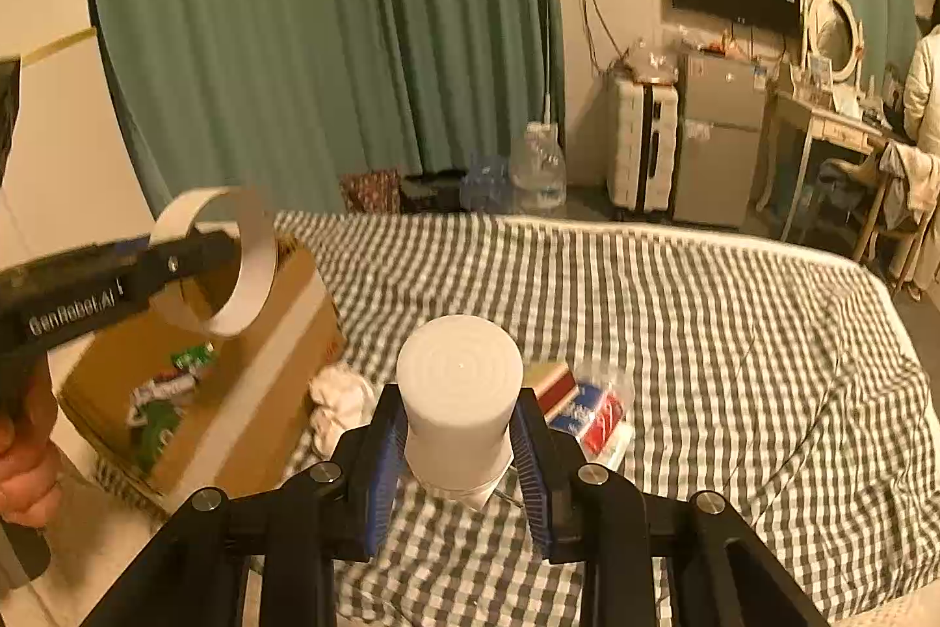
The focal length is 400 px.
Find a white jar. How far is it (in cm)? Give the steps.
Location: (459, 397)
Opposite edges: (402, 402), (510, 416)
Apparent span = √((510 - 402)² + (416 - 402)²) = 109 px
Real span ≈ 2.7 cm
Distance = focal length · real span / apparent span = 400 · 2.7 / 109 = 9.9 cm
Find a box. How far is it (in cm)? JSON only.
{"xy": [251, 397], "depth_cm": 28.5}
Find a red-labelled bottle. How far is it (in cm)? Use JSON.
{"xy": [596, 410], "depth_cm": 29.6}
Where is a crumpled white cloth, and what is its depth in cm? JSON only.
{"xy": [342, 400], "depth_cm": 36.7}
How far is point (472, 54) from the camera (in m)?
1.82
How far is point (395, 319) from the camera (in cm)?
48.0
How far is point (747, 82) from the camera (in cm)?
117.0
